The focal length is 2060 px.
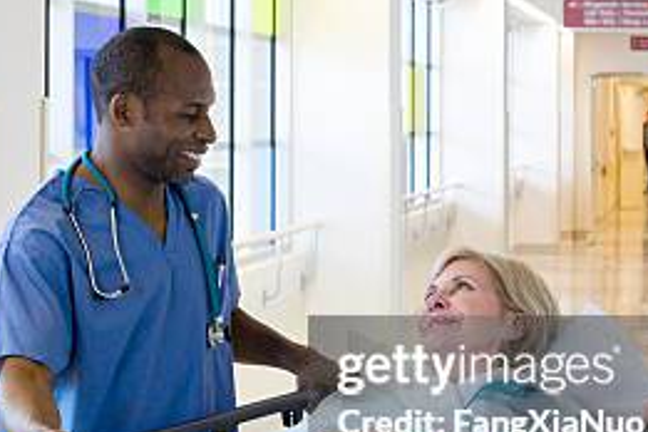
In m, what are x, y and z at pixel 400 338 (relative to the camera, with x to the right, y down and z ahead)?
(0.16, 0.25, 4.22)

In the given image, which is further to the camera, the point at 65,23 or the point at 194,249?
the point at 65,23

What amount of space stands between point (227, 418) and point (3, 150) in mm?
1712

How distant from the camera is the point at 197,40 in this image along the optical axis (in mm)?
11185

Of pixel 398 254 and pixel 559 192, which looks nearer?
pixel 398 254

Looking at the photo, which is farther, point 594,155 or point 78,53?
point 594,155

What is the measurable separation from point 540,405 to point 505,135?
672 inches

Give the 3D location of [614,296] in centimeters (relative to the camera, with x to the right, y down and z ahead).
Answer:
(245, 68, 1771)

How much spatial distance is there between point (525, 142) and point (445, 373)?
22092mm

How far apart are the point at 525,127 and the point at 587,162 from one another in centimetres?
436

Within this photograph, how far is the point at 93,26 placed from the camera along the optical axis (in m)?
9.19

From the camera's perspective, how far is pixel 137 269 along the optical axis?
3782 millimetres

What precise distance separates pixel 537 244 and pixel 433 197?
6.62 metres

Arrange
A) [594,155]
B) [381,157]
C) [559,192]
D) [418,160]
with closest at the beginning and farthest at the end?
1. [381,157]
2. [418,160]
3. [559,192]
4. [594,155]

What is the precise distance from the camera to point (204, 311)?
13.0 feet

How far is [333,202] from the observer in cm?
1292

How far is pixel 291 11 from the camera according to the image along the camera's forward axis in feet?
42.6

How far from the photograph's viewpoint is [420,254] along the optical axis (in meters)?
18.2

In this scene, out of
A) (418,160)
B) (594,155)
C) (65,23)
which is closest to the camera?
(65,23)

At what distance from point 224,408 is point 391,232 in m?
8.87

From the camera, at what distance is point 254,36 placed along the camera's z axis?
490 inches

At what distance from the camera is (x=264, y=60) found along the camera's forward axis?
12760 millimetres

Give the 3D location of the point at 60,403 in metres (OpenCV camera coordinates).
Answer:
(-0.48, 0.34, 3.76)
